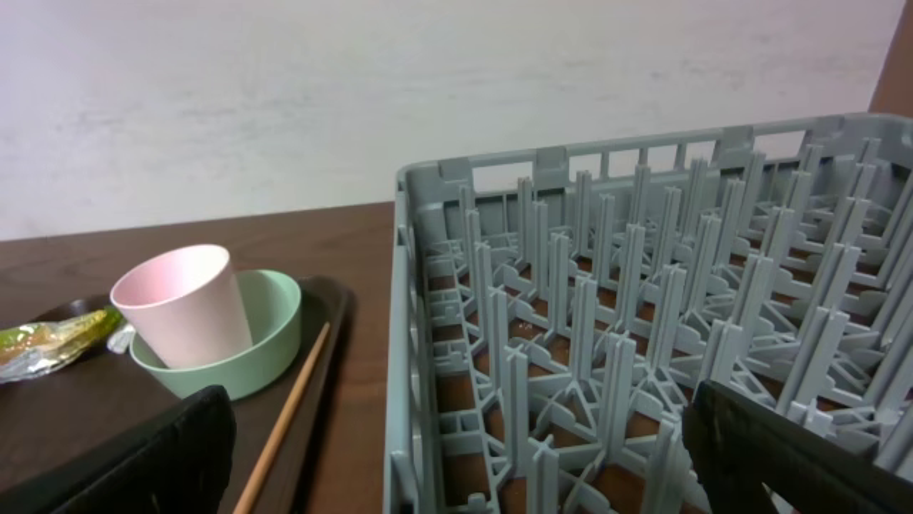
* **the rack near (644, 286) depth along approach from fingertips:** 9.9 inches.
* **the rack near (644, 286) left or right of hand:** Right.
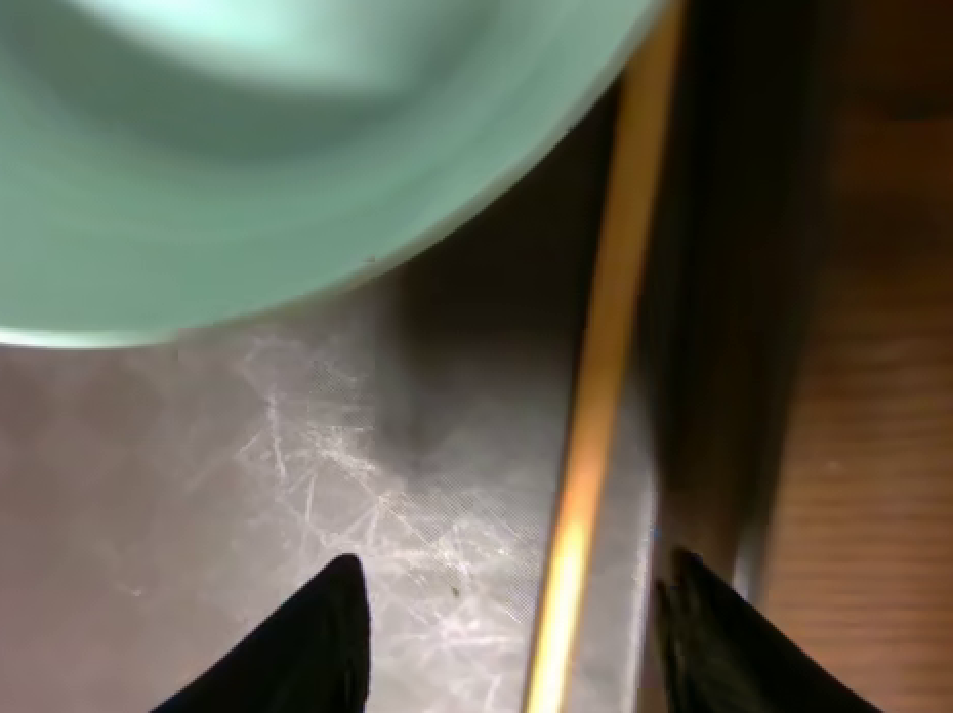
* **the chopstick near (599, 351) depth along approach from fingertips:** 1.1 inches.
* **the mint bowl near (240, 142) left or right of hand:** Left.
